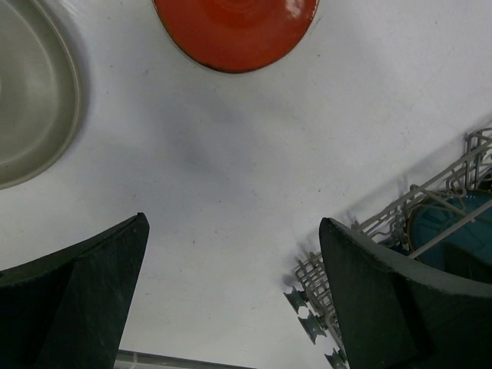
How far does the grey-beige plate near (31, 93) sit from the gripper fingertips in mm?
around 153 mm
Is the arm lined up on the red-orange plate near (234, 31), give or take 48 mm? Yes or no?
yes
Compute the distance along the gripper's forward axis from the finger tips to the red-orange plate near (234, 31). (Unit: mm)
around 128 mm
